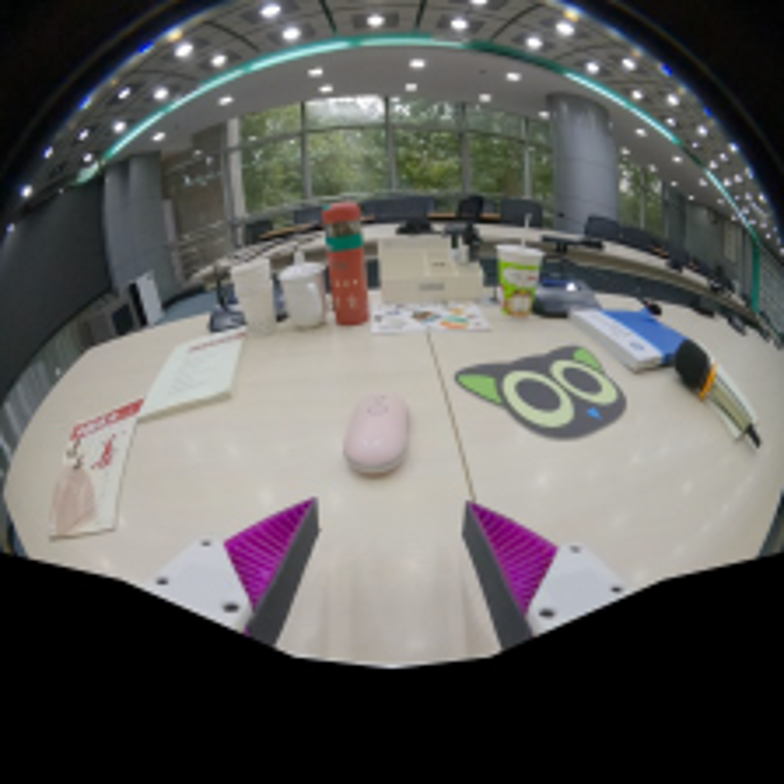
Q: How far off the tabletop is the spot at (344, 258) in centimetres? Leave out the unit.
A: 12.3
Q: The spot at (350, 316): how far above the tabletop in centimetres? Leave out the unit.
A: 1.6
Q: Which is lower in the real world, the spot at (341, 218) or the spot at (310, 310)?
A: spot at (310, 310)
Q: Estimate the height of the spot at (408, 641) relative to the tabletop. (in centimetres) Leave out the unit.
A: 0.0
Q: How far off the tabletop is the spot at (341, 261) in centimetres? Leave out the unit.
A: 11.8
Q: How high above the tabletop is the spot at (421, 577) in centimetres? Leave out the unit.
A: 0.0
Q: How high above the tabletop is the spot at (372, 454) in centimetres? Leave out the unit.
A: 2.4
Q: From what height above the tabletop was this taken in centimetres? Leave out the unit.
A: 22.3
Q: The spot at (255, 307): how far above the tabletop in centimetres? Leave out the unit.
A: 5.7
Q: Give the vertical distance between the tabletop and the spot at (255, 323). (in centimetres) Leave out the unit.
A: 2.6
